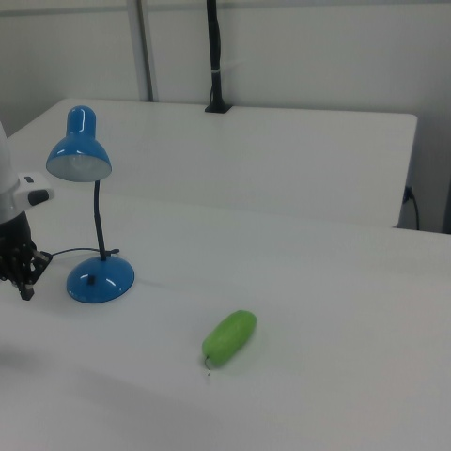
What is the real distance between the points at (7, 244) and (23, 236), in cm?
2.8
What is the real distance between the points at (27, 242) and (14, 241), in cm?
2.6
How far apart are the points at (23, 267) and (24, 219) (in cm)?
8.7
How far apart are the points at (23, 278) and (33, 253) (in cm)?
5.9
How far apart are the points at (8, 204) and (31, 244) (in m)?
0.098
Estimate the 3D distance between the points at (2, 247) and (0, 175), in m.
0.122
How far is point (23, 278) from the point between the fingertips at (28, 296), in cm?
5.6
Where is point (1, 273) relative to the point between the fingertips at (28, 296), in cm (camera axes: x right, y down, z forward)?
-3.8, -4.2, -3.4
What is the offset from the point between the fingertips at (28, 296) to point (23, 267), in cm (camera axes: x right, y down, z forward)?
0.5, -5.4, -5.8
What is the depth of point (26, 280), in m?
0.943
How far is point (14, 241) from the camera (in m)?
0.871
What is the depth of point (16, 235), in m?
0.869
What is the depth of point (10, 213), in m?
0.841
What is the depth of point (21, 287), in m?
0.956
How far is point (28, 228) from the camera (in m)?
0.895
